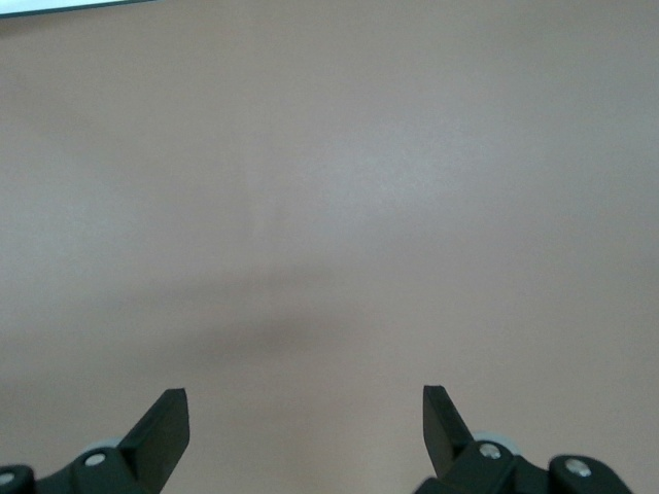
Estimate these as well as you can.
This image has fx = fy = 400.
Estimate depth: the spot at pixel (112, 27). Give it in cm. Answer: Its depth is about 60.1 centimeters.
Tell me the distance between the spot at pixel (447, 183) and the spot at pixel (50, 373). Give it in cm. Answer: 70.8 centimeters
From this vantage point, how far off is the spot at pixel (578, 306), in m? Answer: Close to 0.633 meters.
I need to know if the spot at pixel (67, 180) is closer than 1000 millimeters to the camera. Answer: Yes
